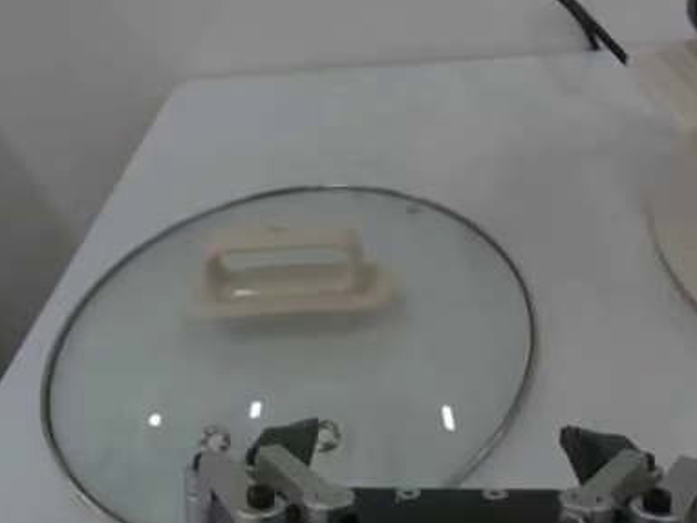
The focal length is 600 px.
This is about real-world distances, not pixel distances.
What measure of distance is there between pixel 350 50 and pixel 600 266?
1.227 ft

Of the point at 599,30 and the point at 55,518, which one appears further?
the point at 599,30

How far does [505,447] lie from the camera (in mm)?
278

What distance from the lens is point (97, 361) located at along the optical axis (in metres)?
0.347

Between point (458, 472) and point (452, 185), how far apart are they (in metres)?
0.240

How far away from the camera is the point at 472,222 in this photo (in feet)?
1.311

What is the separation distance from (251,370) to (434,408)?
0.101 m

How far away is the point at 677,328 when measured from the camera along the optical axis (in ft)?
1.041

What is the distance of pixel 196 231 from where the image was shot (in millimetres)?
430

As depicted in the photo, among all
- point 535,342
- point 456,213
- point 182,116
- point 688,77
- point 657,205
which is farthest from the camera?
point 182,116

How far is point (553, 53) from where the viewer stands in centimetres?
61.4

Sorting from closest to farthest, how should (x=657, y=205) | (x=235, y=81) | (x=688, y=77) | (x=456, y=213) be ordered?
1. (x=688, y=77)
2. (x=657, y=205)
3. (x=456, y=213)
4. (x=235, y=81)

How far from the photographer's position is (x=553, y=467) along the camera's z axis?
266 millimetres

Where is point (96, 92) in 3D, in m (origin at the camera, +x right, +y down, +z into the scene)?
(-0.258, -0.173, 0.655)

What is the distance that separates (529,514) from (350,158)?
0.383m

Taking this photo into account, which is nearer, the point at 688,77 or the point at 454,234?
the point at 688,77

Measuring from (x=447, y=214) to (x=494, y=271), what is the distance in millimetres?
65

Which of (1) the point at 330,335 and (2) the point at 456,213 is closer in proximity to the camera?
(1) the point at 330,335

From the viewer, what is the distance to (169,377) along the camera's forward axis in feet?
1.082

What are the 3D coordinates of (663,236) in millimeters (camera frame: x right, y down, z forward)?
(193, -15, 352)

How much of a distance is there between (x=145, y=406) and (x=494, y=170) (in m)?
0.294

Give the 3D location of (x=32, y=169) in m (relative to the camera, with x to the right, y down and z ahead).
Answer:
(-0.349, -0.102, 0.709)

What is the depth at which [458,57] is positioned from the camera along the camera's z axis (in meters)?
0.626
